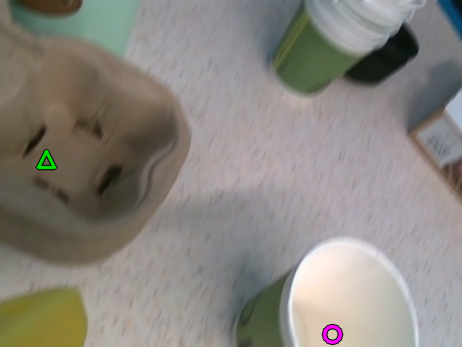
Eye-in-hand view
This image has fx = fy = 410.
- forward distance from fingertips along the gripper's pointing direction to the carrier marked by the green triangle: 14.2 cm
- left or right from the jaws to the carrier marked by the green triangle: left
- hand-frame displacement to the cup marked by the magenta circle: right 3.5 cm, down 17.6 cm and forward 14.1 cm
